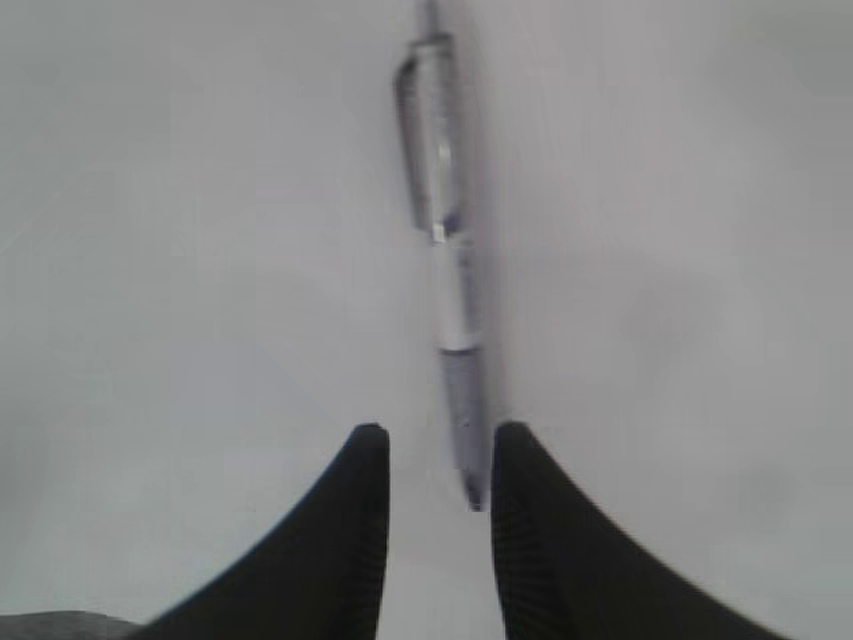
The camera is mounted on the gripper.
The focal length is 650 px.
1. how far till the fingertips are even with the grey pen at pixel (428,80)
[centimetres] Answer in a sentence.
Counting only the direction the gripper points, the grey pen at pixel (428,80) is ahead of the jaw tips by 7.6 cm.
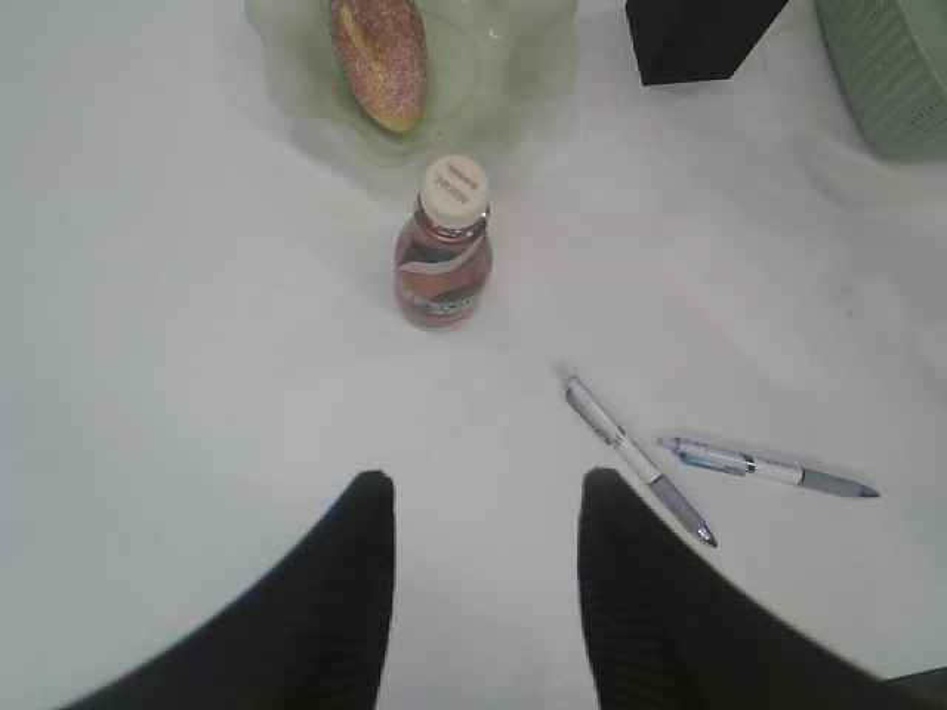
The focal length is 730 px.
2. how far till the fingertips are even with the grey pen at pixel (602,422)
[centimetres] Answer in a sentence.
Counting only the direction the gripper points, the grey pen at pixel (602,422) is ahead of the jaw tips by 31.9 cm.
